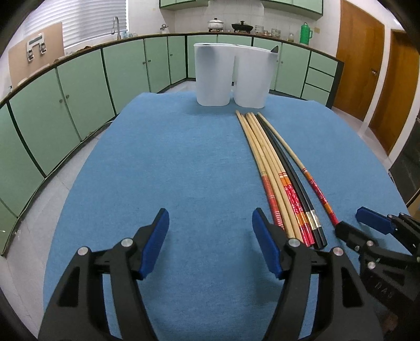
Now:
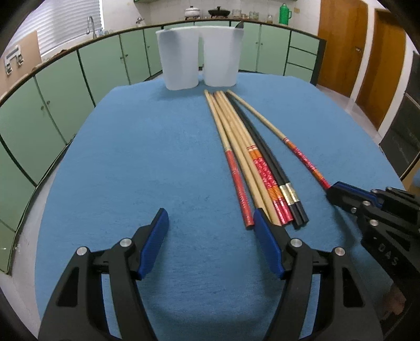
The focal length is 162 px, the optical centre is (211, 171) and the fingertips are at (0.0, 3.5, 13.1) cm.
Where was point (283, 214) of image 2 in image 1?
[307, 238]
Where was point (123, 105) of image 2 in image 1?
[154, 115]
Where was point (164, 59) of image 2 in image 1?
[200, 74]
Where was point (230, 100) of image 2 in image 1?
[261, 124]
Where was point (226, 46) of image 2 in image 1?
[260, 68]
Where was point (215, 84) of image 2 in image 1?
[246, 104]
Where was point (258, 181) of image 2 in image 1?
[287, 207]
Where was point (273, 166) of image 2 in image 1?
[300, 194]
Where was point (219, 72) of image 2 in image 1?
[250, 93]
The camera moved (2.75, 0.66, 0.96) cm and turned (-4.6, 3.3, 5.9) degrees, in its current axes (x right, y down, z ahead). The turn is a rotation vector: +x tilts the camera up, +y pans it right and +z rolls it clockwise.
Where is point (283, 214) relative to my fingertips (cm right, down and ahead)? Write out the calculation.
Same point in image 1: (307, 238)
Lens distortion: too large to triangulate
Depth by eye ≈ 11.6 cm
Right of the camera ≈ 5.7 cm
Down from the camera ≈ 3.4 cm
Offset = (right, down, depth) - fingertips = (5.7, 3.4, 11.6) - (0.0, 3.5, 13.1) = (5.7, -0.1, -1.5) cm
Would the fingertips close on that exact spot? no
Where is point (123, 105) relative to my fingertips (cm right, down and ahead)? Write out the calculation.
Same point in image 1: (154, 115)
Lens distortion: too large to triangulate
Depth by eye ≈ 25.1 cm
Right of the camera ≈ -16.3 cm
Down from the camera ≈ -12.3 cm
Offset = (right, down, depth) - fingertips = (-16.3, -12.3, 25.1) - (0.0, 3.5, 13.1) = (-16.3, -15.8, 12.0) cm
Would the fingertips close on that exact spot? no
